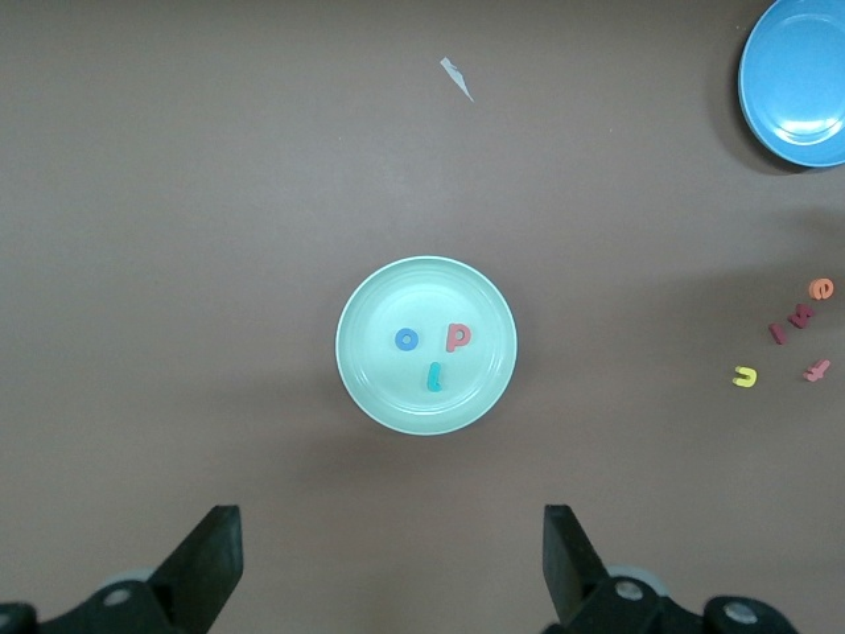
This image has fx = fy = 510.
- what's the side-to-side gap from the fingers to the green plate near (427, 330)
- right: 1.0 centimeters
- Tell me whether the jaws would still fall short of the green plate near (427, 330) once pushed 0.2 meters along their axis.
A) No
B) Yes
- B) Yes
